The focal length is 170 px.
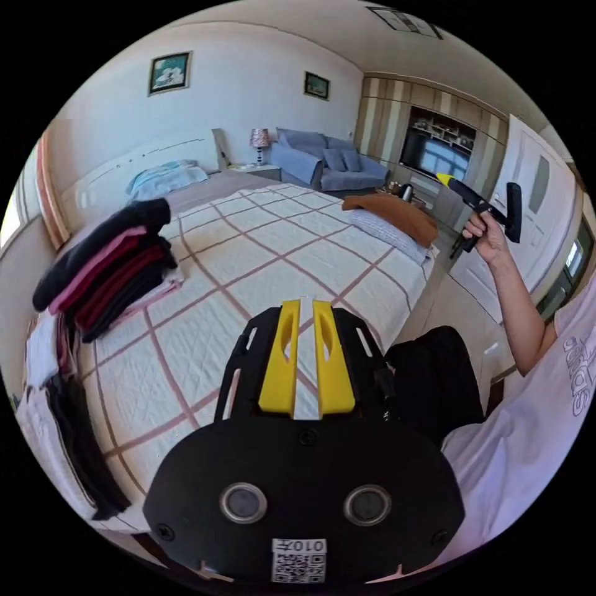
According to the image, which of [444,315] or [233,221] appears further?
[444,315]

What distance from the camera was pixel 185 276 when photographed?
44.6 centimetres

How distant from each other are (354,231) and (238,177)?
1379mm

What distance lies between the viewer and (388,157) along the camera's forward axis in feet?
8.76

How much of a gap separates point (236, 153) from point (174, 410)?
2831 millimetres

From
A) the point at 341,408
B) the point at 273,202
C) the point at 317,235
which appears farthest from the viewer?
the point at 273,202

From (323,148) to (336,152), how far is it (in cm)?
31.3

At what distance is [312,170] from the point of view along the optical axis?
171.0 centimetres

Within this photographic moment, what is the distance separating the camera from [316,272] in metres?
0.47

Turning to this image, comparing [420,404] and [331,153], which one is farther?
[331,153]

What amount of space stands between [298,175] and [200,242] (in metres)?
1.98

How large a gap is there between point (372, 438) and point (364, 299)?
0.41 meters

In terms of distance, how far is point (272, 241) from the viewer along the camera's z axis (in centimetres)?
55.6

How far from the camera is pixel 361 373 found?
7.3cm

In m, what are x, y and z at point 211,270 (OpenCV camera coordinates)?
(-0.249, -0.093, 0.453)

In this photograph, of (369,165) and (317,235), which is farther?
(369,165)

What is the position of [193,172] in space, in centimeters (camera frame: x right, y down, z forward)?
(-109.5, -135.9, 128.4)

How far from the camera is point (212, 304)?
37.6cm

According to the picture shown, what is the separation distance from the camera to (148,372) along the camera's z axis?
0.849ft

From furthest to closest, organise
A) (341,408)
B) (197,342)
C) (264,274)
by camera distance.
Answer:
(264,274)
(197,342)
(341,408)

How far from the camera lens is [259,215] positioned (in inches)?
29.09

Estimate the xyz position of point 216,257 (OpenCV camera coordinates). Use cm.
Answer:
(-25.6, -14.2, 49.1)

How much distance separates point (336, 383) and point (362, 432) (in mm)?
25
